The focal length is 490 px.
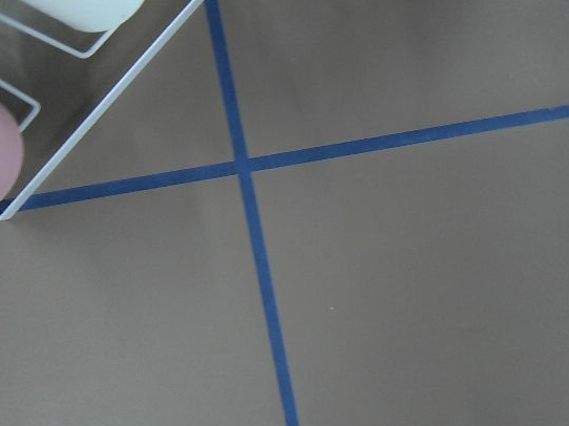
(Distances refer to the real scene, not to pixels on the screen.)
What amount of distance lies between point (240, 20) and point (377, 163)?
0.468 ft

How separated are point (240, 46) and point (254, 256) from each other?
15.3cm

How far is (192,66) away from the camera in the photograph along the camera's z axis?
35.5cm

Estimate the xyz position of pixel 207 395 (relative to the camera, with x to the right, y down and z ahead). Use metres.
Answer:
(-0.058, 0.138, 0.372)

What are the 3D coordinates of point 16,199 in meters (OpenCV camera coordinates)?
(-0.194, -0.009, 0.361)

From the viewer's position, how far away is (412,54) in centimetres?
35.4

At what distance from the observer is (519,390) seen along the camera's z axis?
37.1 cm

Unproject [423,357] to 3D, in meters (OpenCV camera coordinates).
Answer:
(0.107, 0.111, 0.370)

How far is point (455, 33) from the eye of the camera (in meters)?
0.35

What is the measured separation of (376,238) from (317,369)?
0.11m

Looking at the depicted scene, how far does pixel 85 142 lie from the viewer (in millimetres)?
359

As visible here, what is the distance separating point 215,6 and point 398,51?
135 mm

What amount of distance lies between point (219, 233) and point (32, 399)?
0.19 m

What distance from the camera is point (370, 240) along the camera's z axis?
364 mm

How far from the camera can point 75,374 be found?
0.37 m

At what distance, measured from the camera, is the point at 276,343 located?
369mm

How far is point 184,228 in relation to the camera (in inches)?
14.31

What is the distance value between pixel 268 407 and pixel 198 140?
209mm
